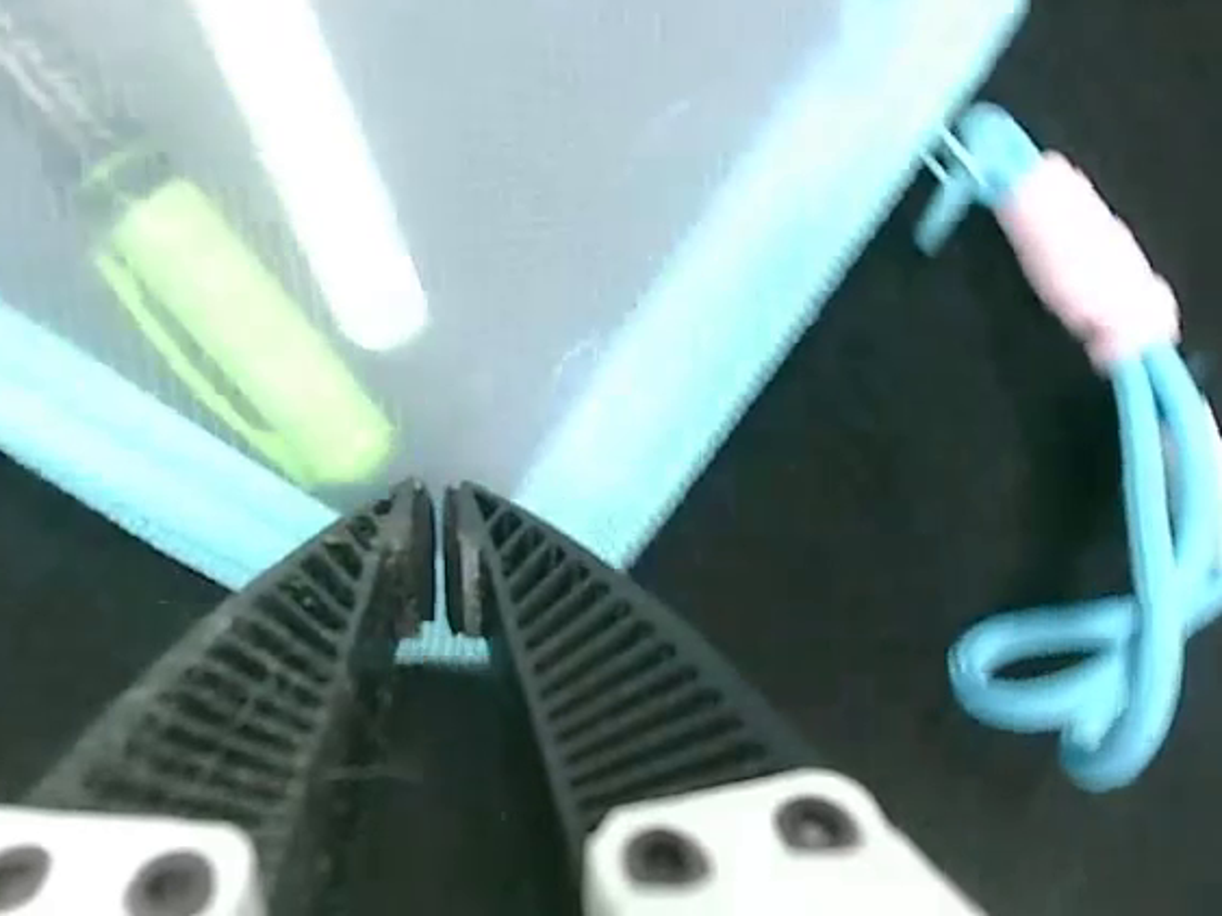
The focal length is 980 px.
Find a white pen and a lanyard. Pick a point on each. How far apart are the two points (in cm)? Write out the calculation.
White pen: at (278, 116), depth ≈ 14.1 cm
Lanyard: at (1151, 504), depth ≈ 16.4 cm
Offset in the image plane ≈ 15.1 cm
Depth offset = 16.4 − 14.1 = 2.3 cm
Straight-line distance = √(offset in the image plane² + depth offset²) = √(15.1² + 2.3²) = 15.3 cm
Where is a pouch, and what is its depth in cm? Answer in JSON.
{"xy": [593, 135], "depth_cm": 15.8}
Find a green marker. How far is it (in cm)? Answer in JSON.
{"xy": [235, 331], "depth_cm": 13.5}
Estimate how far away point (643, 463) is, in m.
0.155
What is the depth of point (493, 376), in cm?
14.9
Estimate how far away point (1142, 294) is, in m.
0.174
